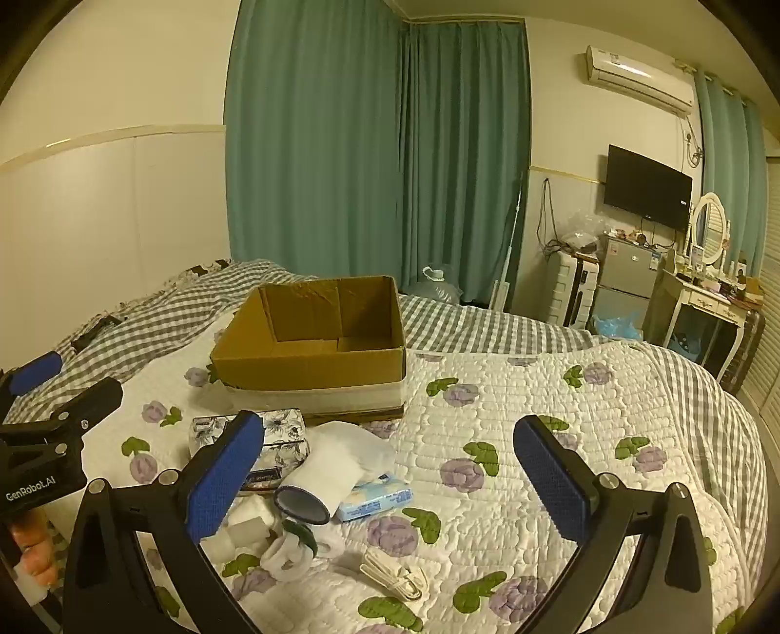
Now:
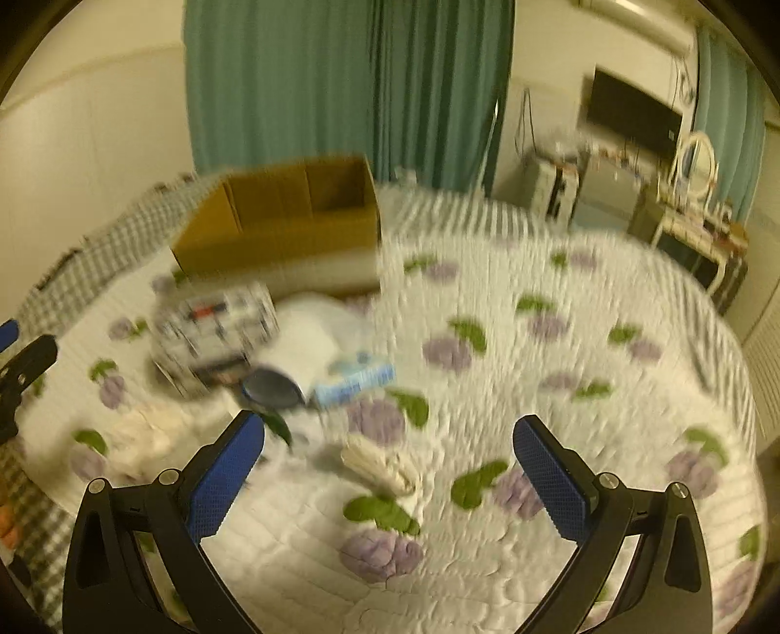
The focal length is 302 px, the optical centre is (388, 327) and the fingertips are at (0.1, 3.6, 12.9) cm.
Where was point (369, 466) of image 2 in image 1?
[383, 574]
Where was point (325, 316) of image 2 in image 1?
[352, 442]
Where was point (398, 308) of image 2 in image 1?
[419, 431]
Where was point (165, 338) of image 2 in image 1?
[198, 435]
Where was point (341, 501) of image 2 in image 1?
[356, 600]
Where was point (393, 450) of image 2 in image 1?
[405, 562]
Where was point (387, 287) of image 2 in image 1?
[410, 407]
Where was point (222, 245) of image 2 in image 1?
[258, 361]
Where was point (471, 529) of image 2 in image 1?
[466, 629]
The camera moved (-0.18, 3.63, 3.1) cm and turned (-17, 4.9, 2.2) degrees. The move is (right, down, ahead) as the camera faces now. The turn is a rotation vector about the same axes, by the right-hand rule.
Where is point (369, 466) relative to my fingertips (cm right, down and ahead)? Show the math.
In image 1: (383, 574)
Lens distortion: too large to triangulate
Depth ~ 17.5 cm
Right of the camera ~ -1.2 cm
Down from the camera ~ 8.8 cm
From the fingertips = (right, down, depth) - fingertips = (-1.2, 8.8, 17.5) - (0.1, 3.6, 12.9) = (-1.3, 5.2, 4.6) cm
Between the fingers? no
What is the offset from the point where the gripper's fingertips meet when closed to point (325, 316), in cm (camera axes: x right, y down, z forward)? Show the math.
In image 1: (352, 442)
Lens distortion: too large to triangulate
Depth ~ 24.8 cm
Right of the camera = (x - centre x) * depth / focal length = (325 - 388) * 24.8 / 302 = -5.2 cm
Down from the camera = (y - centre y) * depth / focal length = (316 - 327) * 24.8 / 302 = -0.9 cm
From the fingertips = (right, down, depth) - fingertips = (-5.2, -0.9, 24.8) - (0.1, 3.6, 12.9) = (-5.3, -4.5, 11.9) cm
Between the fingers? no
